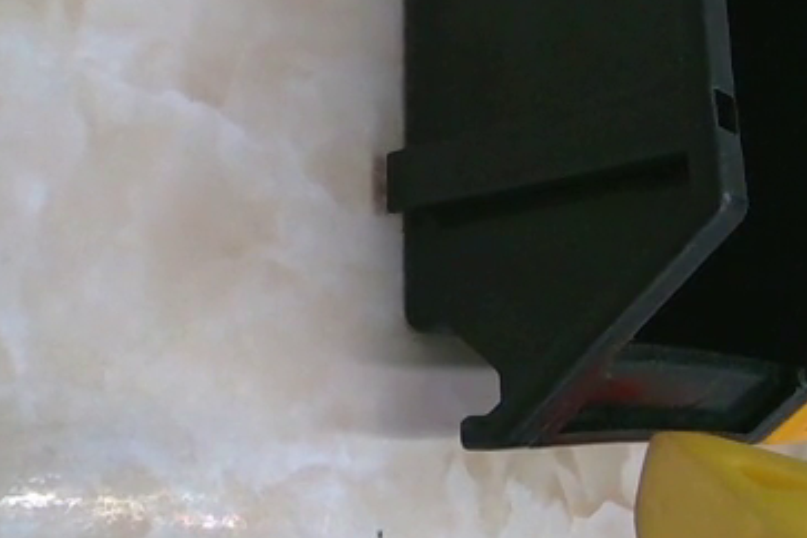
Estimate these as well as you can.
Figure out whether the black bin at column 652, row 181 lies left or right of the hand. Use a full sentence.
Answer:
To line up with the black bin at column 652, row 181, the gripper must shift right.
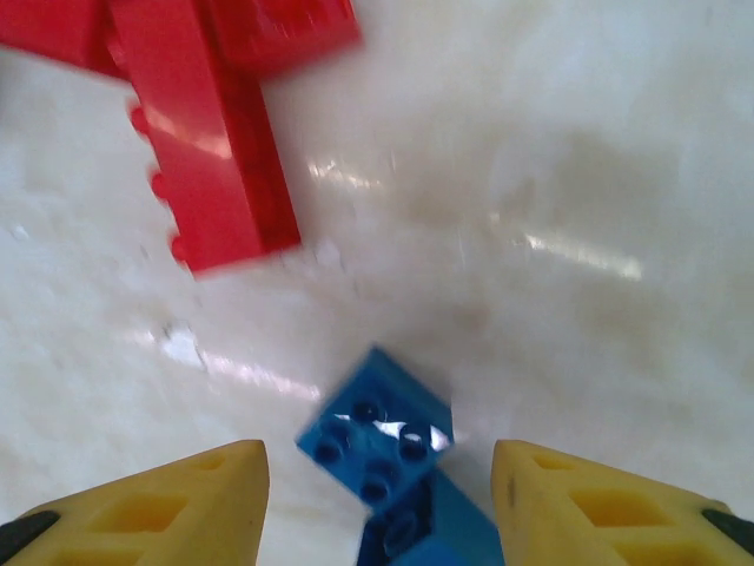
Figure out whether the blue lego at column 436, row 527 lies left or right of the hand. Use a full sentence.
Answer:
To line up with the blue lego at column 436, row 527, the gripper must shift right.
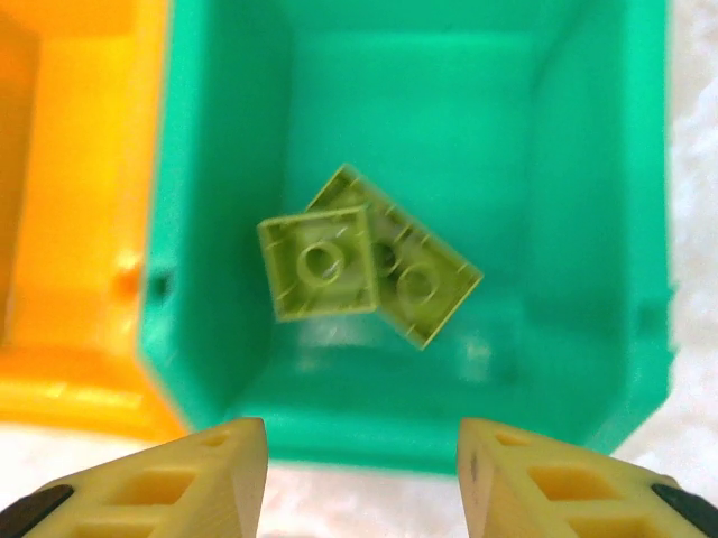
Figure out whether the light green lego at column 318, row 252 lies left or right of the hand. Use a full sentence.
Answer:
To line up with the light green lego at column 318, row 252, the gripper must shift left.
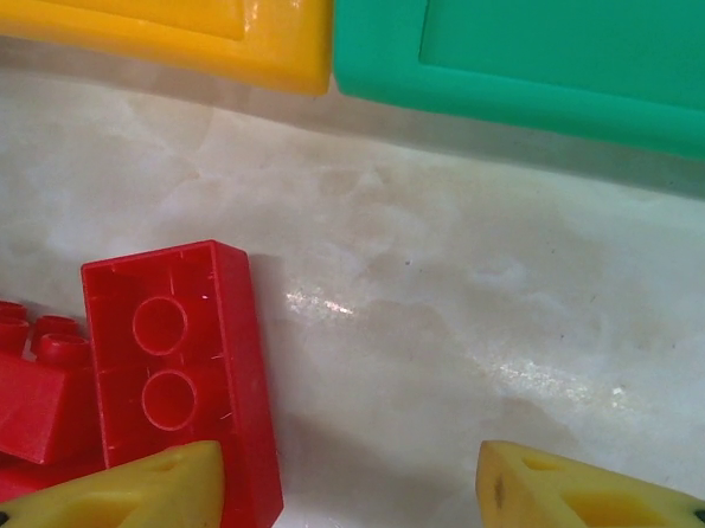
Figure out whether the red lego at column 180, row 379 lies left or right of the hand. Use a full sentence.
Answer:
To line up with the red lego at column 180, row 379, the gripper must shift left.
